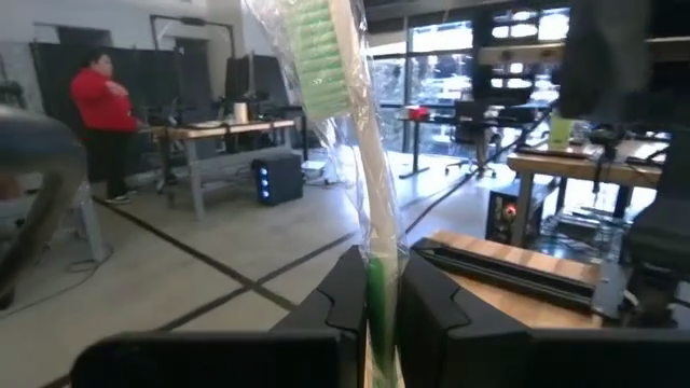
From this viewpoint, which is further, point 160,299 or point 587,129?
point 160,299

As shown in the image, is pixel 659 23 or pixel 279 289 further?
pixel 279 289

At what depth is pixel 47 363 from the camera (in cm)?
162.1

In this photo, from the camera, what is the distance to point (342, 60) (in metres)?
0.074

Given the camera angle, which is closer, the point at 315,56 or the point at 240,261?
the point at 315,56

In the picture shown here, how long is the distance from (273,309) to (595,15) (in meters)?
2.034

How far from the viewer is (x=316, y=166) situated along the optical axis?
4.670 m

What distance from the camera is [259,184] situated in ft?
12.029

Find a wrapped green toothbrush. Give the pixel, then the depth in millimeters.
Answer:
(343, 120), 78 millimeters

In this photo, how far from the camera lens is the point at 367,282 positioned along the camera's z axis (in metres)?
0.079

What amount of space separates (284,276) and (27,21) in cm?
363.0

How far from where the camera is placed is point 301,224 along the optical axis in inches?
126.51

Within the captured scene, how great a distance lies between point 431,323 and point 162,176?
4.119 meters

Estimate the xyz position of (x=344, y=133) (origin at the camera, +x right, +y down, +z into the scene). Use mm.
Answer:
(-1, -14, 79)

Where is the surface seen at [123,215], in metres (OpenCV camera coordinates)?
(-2.297, 0.182, 3.553)

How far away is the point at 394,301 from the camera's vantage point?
0.280ft

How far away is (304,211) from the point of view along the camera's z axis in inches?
139.04

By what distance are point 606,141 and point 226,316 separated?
6.791 feet
